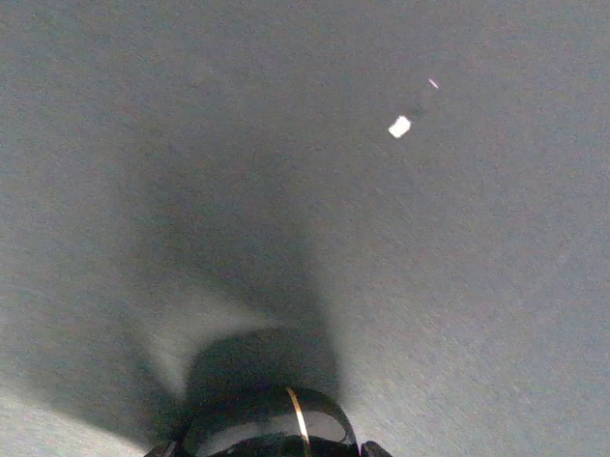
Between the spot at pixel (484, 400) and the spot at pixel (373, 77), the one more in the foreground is the spot at pixel (373, 77).
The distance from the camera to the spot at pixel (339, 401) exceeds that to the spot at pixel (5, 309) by 3.1 centimetres.
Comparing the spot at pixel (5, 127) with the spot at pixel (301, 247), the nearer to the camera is the spot at pixel (5, 127).
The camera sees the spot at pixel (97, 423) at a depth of 9.8 centimetres.
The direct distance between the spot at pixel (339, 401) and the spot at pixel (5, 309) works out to 8.8 centimetres.
